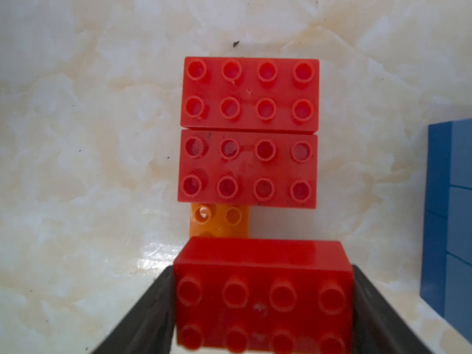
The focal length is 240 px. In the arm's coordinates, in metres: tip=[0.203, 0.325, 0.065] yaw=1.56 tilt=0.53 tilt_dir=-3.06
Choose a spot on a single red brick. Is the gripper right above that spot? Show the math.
Single red brick: pixel (262, 308)
Going straight down, the gripper lands at: (263, 285)
Error right in the image ≈ 0.000 m
Error up in the image ≈ -0.001 m
Image right, in the arm's axes = (cos(yaw), sin(yaw)) = (cos(1.56), sin(1.56)) = (0.011, 1.000)
Image up, in the arm's axes = (-sin(yaw), cos(yaw)) = (-1.000, 0.011)
Move = error right * image right + error up * image up = 0.000 * (0.011, 1.000) + (-0.001) * (-1.000, 0.011) = (0.001, 0.000) m
New position = tip + move = (0.203, 0.325) + (0.001, 0.000) = (0.204, 0.325) m
Distance to move = sqrt(0.001^2 + 0.000^2) = 0.001 m
Lined up (within 0.02 m)? 0.001 < 0.02, so yes
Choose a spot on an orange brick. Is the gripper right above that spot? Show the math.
Orange brick: pixel (218, 223)
Going straight down, the gripper lands at: (263, 285)
Error right in the image ≈ -0.025 m
Error up in the image ≈ 0.016 m
Image right, in the arm's axes = (cos(yaw), sin(yaw)) = (cos(1.56), sin(1.56)) = (0.011, 1.000)
Image up, in the arm's axes = (-sin(yaw), cos(yaw)) = (-1.000, 0.011)
Move = error right * image right + error up * image up = -0.025 * (0.011, 1.000) + 0.016 * (-1.000, 0.011) = (-0.016, -0.025) m
New position = tip + move = (0.203, 0.325) + (-0.016, -0.025) = (0.187, 0.300) m
Distance to move = sqrt((-0.016)^2 + (-0.025)^2) = 0.030 m
Lined up (within 0.02 m)? 0.030 >= 0.02, so no
